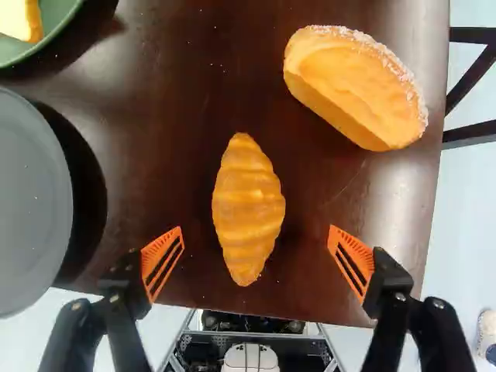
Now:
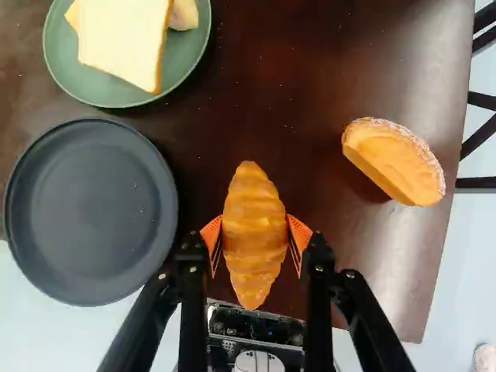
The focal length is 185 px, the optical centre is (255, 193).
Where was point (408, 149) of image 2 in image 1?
[368, 61]
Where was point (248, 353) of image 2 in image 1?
[238, 347]
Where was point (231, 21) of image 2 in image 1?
out of view
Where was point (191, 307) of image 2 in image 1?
on the gripper
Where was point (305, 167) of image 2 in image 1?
[244, 118]
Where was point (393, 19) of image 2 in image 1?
out of view
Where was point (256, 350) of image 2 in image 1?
[248, 343]
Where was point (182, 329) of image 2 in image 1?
on the gripper
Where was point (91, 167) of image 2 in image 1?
out of view
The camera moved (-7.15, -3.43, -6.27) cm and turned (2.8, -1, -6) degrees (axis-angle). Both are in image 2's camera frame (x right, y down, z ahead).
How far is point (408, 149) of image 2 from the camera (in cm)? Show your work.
In image 1: (368, 61)
Lens distortion: small
With the camera's turn undone = (368, 61) rotated by (-2.8, 1, 6) degrees = (381, 85)
Shift in y = 85 - 149 = -64 px
Pixels from centre = 85 - 193 = -108 px
Depth = (focal length * move down - pixels from centre * move ahead) / shift = (185 * (-3.43) - (-108) * (-6.27)) / (-64) = (-634.55 - 677.16) / (-64) = -1311.71 / (-64) = 20.5 cm
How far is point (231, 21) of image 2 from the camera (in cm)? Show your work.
In image 1: out of view, so can't triangulate
Estimated depth ≈ 27.1 cm
